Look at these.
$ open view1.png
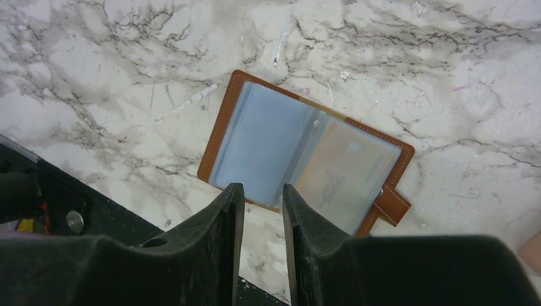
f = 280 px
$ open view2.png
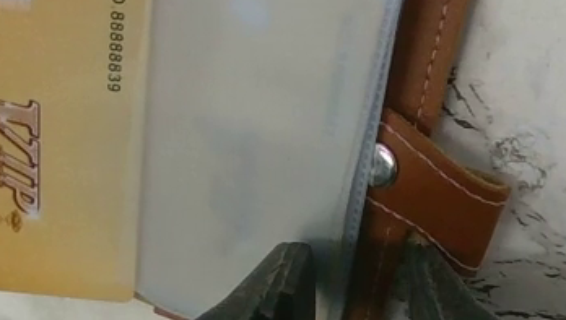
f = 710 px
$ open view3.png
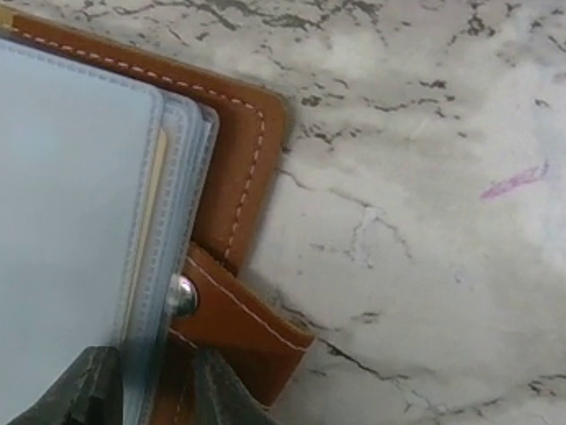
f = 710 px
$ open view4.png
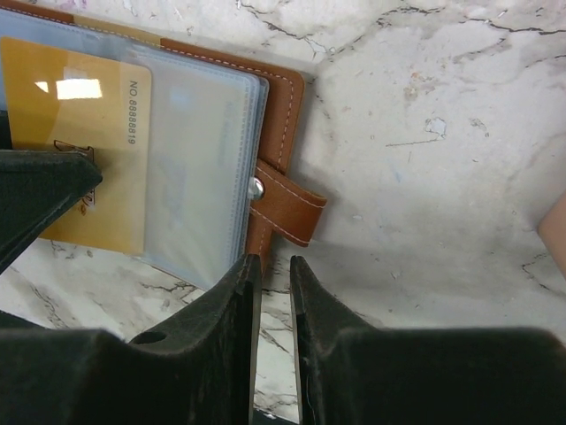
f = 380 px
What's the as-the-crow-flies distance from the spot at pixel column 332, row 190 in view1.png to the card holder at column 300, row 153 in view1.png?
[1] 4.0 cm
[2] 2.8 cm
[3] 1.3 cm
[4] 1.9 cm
[1] 4.0 cm
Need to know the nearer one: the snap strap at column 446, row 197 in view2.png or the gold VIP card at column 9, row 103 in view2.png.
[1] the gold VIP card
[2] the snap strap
[2] the snap strap
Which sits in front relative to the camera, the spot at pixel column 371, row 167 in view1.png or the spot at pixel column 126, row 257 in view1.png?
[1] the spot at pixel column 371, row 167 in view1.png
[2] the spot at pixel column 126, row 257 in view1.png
[2] the spot at pixel column 126, row 257 in view1.png
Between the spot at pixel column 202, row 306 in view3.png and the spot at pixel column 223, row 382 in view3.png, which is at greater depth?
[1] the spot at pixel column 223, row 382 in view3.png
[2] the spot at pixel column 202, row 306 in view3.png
[2] the spot at pixel column 202, row 306 in view3.png
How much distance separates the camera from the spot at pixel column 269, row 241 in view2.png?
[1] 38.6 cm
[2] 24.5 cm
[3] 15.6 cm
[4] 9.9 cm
[3] 15.6 cm
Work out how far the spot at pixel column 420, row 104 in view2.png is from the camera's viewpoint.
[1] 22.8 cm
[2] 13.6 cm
[2] 13.6 cm
